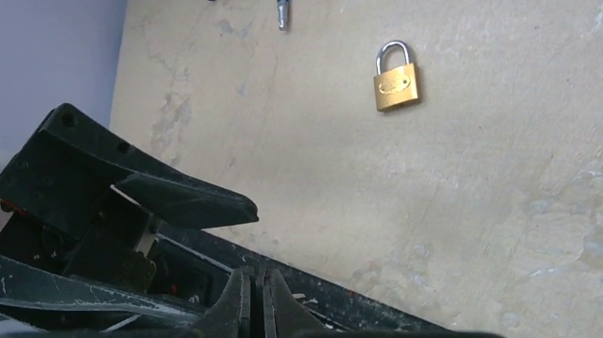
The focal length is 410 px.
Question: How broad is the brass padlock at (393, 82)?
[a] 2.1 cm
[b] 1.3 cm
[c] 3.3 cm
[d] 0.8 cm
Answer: c

